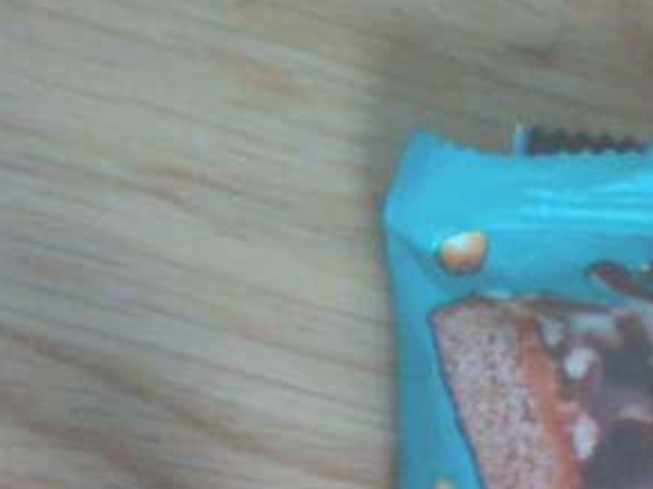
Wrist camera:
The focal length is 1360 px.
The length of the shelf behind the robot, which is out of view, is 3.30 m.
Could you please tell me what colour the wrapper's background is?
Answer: The wrapper's background is turquoise blue.
Point (604, 16) to the bar near (611, 442), how far? Report lengths in cm. Digits only.
Answer: 5.0
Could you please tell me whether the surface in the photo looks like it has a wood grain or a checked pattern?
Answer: The surface looks like it has a wood grain.
depth of the bar near (611, 442)
Report lengths in cm. Digits only.
Answer: 14.1
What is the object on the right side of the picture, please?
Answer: A packaged snack
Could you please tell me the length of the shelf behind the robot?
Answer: The shelf behind the robot is 3.30 m long.
